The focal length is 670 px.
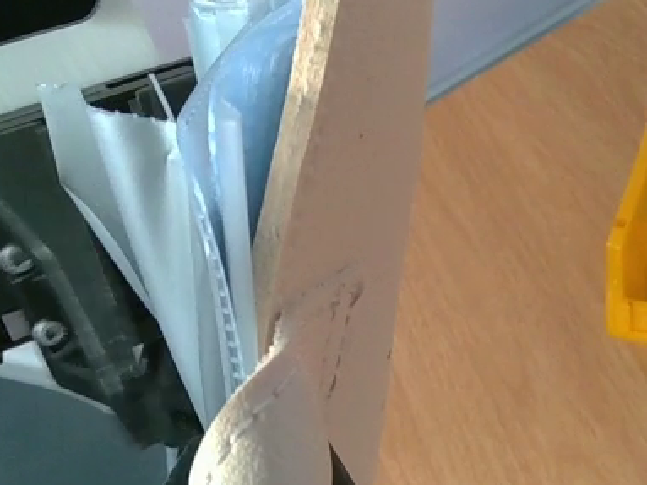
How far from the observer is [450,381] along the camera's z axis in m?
0.517

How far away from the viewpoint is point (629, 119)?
56.3cm

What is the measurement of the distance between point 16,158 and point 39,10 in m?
0.034

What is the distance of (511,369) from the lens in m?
0.501

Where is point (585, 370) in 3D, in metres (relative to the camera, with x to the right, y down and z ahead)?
(0.178, 0.088, 0.476)

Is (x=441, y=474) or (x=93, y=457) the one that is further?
(x=93, y=457)

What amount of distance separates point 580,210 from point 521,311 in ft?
0.313

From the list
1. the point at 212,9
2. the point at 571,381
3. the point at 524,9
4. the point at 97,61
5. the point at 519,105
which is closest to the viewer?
the point at 212,9

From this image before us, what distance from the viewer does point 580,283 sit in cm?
51.1

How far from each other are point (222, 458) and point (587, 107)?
0.590 m

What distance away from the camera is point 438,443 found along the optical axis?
496mm

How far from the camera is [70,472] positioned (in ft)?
2.113

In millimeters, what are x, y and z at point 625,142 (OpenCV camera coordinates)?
(239, -80, 553)

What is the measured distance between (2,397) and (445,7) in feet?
2.172

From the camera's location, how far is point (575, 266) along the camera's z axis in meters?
0.519

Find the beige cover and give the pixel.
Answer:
(352, 173)

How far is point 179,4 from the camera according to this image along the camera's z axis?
602 millimetres

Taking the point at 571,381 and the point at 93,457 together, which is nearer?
the point at 571,381
